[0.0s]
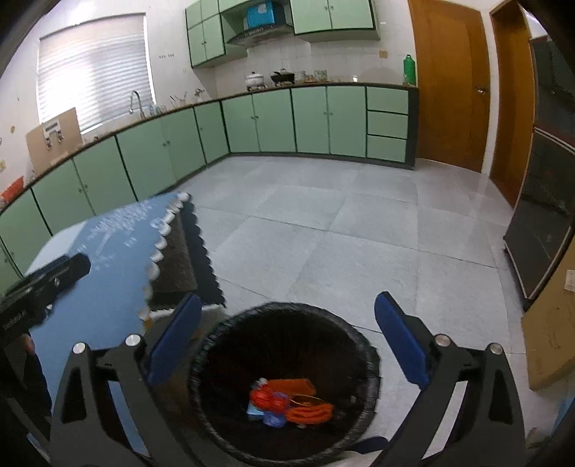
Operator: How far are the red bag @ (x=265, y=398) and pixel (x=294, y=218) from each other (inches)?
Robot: Just about 38.5 inches.
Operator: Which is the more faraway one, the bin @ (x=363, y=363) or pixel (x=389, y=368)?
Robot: It would be pixel (x=389, y=368).
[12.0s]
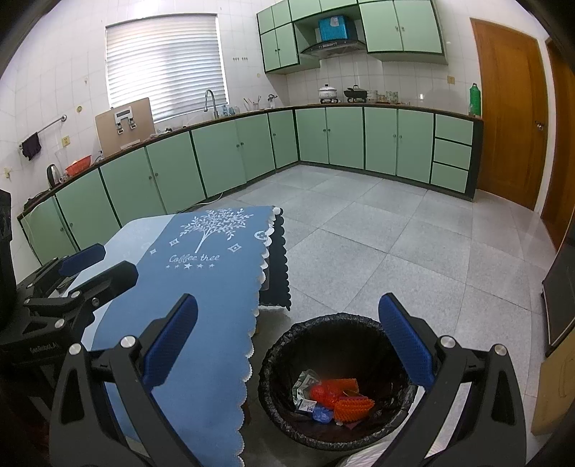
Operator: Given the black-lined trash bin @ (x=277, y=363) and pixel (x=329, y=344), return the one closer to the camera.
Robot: The black-lined trash bin @ (x=277, y=363), by the look of it.
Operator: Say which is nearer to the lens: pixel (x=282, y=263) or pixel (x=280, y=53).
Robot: The nearer one is pixel (x=282, y=263).
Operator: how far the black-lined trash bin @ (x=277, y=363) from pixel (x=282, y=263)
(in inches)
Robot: My estimate is 14.2 inches.
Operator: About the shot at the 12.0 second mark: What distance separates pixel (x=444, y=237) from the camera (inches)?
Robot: That's 45.5 inches.
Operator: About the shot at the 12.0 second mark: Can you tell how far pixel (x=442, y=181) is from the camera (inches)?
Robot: About 63.6 inches from the camera.
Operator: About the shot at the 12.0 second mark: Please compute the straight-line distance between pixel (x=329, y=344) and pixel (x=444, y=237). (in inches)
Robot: Somewhere around 44.2 inches.
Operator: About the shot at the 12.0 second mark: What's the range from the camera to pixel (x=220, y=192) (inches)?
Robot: 81.8 inches, roughly.
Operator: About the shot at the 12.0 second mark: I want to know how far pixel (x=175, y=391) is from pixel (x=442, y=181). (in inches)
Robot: 87.3 inches or so.
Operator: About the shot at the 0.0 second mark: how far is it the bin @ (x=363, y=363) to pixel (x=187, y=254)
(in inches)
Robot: Approximately 21.5 inches.
